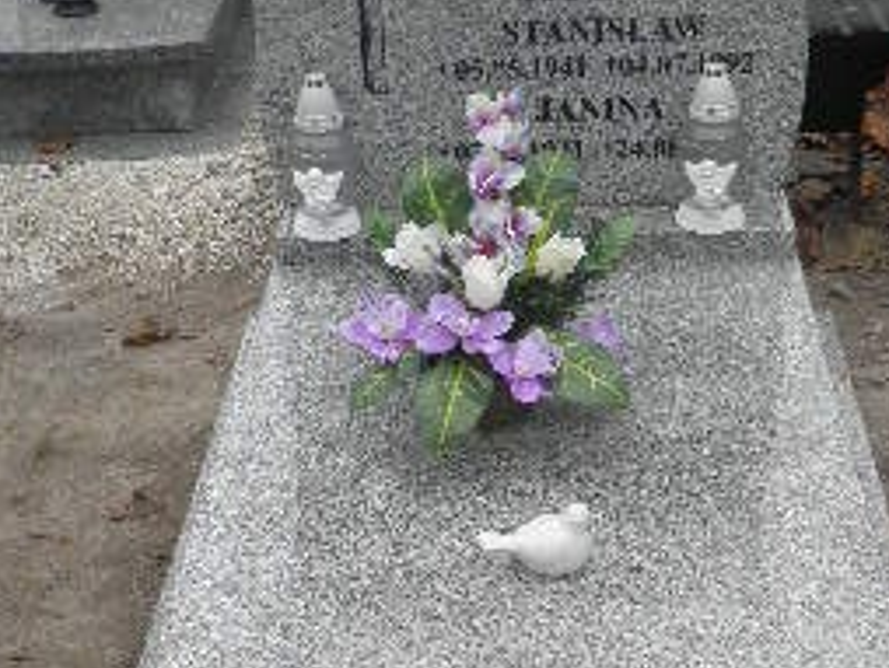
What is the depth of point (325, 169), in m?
2.779
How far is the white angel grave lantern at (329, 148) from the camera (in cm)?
283.7
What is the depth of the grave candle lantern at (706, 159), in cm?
280.3
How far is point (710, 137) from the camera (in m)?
2.745
